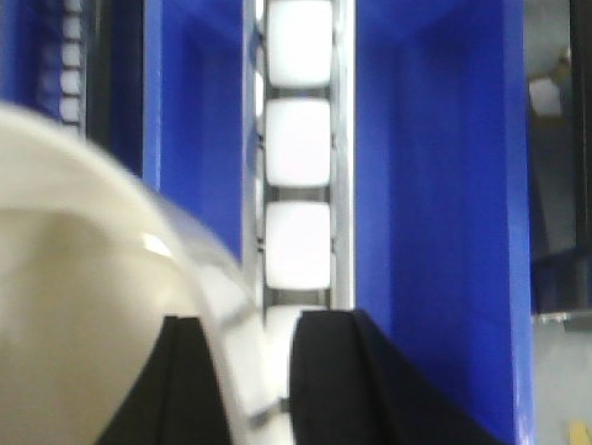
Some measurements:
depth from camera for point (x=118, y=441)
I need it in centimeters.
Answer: 8.1 centimeters
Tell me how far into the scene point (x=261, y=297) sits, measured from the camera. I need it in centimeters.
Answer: 21.6 centimeters
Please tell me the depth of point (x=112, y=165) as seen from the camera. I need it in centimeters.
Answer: 11.3 centimeters
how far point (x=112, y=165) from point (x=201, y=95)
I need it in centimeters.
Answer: 55.3 centimeters
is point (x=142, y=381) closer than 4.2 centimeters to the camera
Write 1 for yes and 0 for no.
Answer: 0
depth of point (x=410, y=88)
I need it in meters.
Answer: 0.717 meters
